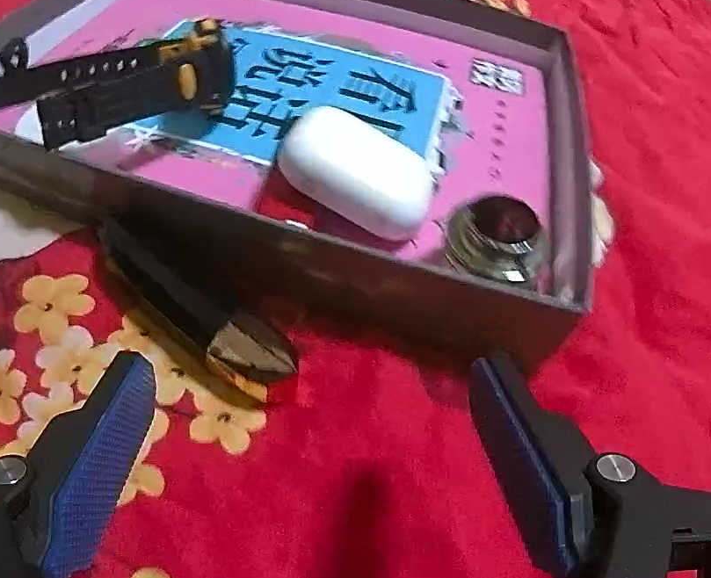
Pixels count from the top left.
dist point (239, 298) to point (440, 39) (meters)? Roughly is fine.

0.23 m

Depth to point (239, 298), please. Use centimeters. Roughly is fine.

19 cm

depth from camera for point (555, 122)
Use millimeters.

267 mm

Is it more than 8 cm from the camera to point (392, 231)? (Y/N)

Y

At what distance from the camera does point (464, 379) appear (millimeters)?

182 mm

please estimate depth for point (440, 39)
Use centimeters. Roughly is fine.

32 cm

